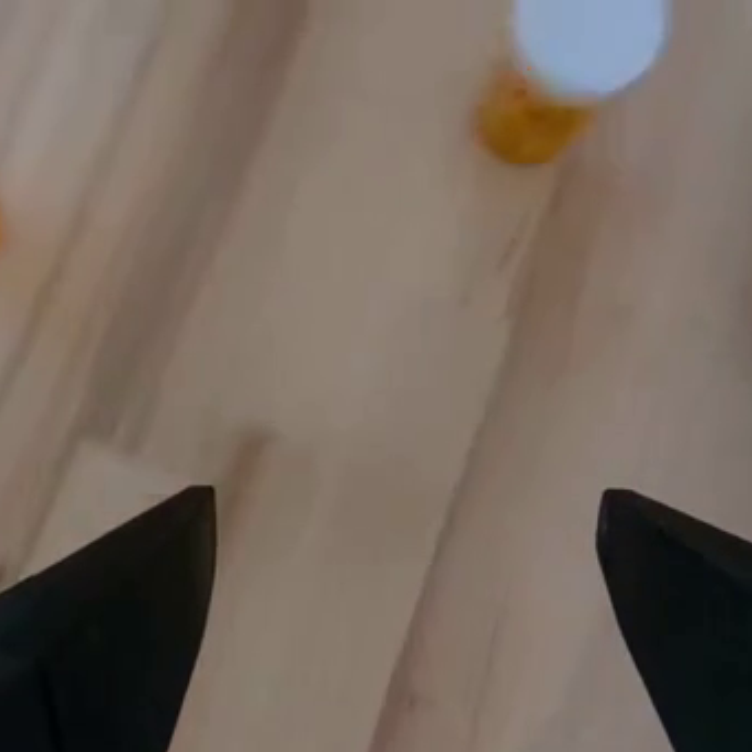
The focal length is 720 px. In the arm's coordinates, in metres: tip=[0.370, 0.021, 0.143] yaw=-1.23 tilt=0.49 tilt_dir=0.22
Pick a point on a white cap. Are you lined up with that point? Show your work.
White cap: pixel (587, 43)
Spot straight below the gripper: (358, 511)
Error right in the image ≈ 0.063 m
Error up in the image ≈ 0.136 m
Image right, in the arm's axes = (cos(yaw), sin(yaw)) = (cos(-1.23), sin(-1.23)) = (0.334, -0.942)
Image up, in the arm's axes = (-sin(yaw), cos(yaw)) = (0.942, 0.334)
Move = error right × image right + error up × image up = 0.063 × (0.334, -0.942) + 0.136 × (0.942, 0.334) = (0.149, -0.014) m
New position = tip + move = (0.370, 0.021) + (0.149, -0.014) = (0.519, 0.007) m
Length of the move = √(0.149² + (-0.014)²) = 0.150 m
Lined up (within 0.02 m)? 0.150 ≥ 0.02, so no
